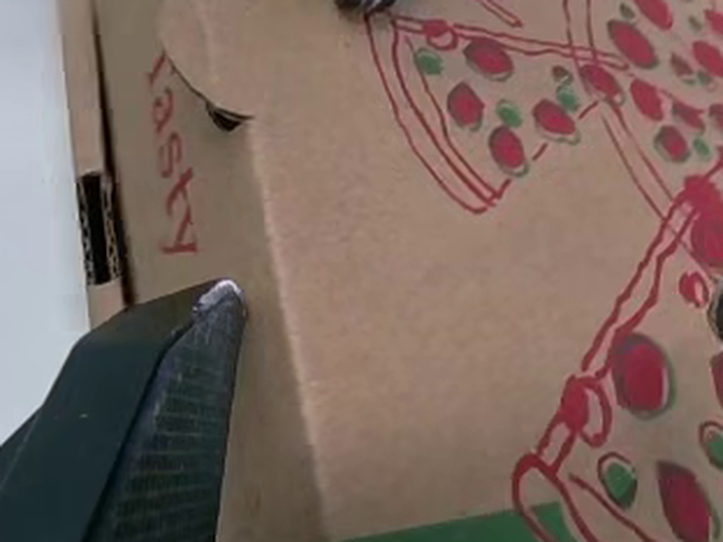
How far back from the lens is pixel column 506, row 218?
around 12.5 centimeters
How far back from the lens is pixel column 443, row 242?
around 11.7 centimeters
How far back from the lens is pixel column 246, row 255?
around 10.8 centimeters
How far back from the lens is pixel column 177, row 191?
around 12.6 centimeters
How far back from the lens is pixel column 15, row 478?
around 6.7 centimeters
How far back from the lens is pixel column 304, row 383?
around 9.9 centimeters
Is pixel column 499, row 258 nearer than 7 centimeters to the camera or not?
nope
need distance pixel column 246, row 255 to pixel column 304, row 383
around 1.8 centimeters
